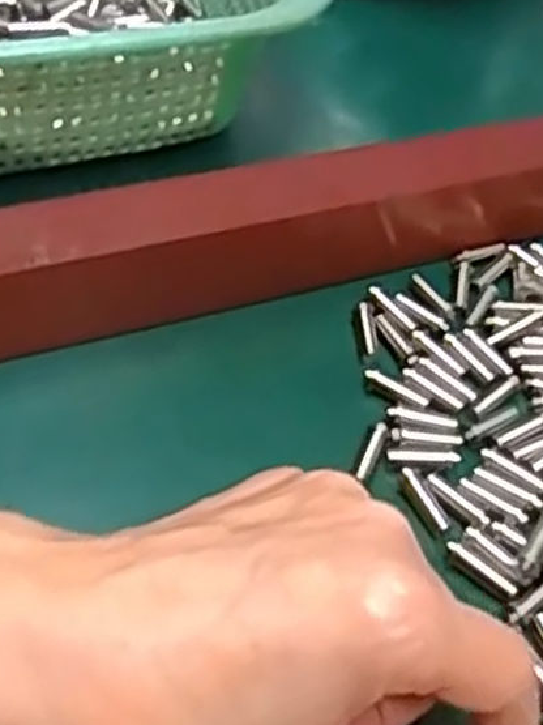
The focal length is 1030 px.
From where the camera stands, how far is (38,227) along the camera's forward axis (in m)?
0.296

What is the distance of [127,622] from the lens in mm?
209

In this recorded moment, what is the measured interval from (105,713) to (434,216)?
20.6 centimetres

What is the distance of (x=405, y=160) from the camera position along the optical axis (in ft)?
1.105

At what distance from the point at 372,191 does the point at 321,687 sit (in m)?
0.171

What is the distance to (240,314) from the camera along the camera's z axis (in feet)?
1.119

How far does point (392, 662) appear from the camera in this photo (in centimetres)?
20.4

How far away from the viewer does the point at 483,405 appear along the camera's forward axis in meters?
0.319

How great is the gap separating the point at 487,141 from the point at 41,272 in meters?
0.158

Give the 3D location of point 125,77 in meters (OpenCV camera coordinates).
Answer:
(-0.048, -0.093, 0.332)

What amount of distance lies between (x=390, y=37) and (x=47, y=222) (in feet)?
0.825

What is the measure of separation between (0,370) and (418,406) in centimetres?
12.5

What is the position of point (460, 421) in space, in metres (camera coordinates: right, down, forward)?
(0.057, 0.017, 0.315)

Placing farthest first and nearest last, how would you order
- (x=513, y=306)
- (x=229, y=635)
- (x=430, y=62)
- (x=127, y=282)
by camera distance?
(x=430, y=62)
(x=513, y=306)
(x=127, y=282)
(x=229, y=635)

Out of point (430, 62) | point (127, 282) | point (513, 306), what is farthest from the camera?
point (430, 62)

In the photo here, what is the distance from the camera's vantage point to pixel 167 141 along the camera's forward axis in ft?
1.223

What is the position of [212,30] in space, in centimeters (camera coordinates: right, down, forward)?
(-1.9, -10.4, 31.6)

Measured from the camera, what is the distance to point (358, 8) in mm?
476

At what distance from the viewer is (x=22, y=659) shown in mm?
208

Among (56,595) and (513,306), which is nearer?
(56,595)

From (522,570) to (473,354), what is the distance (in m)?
0.077

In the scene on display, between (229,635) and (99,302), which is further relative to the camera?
(99,302)

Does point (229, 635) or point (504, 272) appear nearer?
point (229, 635)
